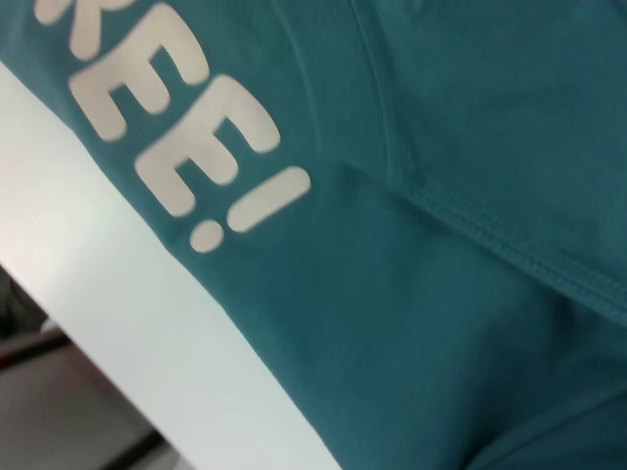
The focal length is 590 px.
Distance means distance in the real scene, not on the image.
| direct distance the spot at (241,218)–the spot at (302,455) | 3.9 in |
| direct distance the spot at (108,336)–the spot at (27,30) | 5.3 in |
| direct distance the spot at (141,383)–the spot at (272,146) | 4.8 in |
| distance camera to the spot at (241,218) | 9.2 in |
| farther one between the spot at (283,91) and the spot at (27,30) | the spot at (27,30) |
| farthest of the spot at (272,146) and the spot at (108,336) | the spot at (108,336) |
| the spot at (302,455) depth (from camera) | 9.6 in |
